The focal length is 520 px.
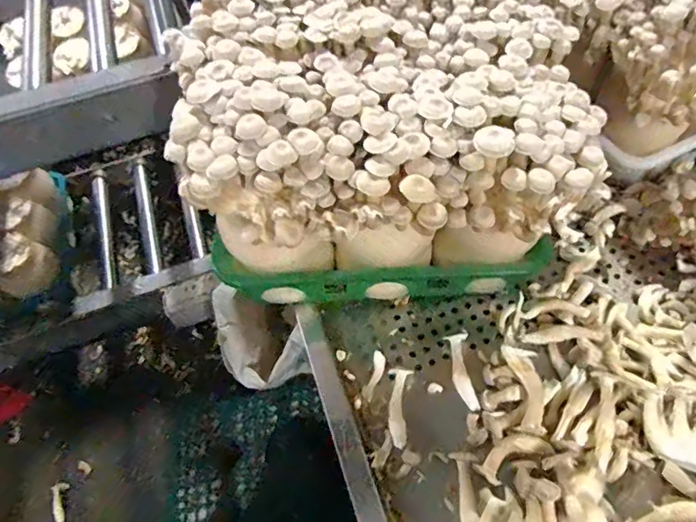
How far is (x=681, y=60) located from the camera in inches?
24.18

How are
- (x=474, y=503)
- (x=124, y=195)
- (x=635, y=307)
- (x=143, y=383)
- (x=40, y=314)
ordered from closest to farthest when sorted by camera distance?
(x=474, y=503), (x=635, y=307), (x=40, y=314), (x=143, y=383), (x=124, y=195)

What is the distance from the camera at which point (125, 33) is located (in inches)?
66.71

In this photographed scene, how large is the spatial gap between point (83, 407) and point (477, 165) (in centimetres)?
162.0

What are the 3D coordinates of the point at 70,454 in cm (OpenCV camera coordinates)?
(-82.9, 58.2, 166.9)

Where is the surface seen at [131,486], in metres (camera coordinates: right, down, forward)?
(-0.640, 0.671, 1.641)

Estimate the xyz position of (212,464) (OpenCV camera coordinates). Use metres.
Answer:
(-0.328, 0.500, 1.333)

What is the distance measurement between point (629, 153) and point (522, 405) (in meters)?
0.442

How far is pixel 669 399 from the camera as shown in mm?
584

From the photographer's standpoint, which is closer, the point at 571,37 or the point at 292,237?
the point at 292,237

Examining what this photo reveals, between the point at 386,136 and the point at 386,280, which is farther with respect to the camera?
the point at 386,280

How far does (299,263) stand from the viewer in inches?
26.35

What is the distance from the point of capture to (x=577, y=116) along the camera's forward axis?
54.5 cm

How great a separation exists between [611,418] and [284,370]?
73.6 cm

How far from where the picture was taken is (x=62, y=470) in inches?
64.68

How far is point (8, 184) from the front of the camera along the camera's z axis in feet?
5.066

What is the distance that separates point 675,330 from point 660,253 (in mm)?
149

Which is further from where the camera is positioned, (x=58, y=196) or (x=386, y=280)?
(x=58, y=196)

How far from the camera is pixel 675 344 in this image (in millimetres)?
648

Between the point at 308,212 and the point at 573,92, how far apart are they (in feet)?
1.076

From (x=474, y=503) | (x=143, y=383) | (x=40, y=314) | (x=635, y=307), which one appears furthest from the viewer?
(x=143, y=383)

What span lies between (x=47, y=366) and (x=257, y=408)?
2.393ft

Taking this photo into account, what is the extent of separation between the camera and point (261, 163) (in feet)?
1.674
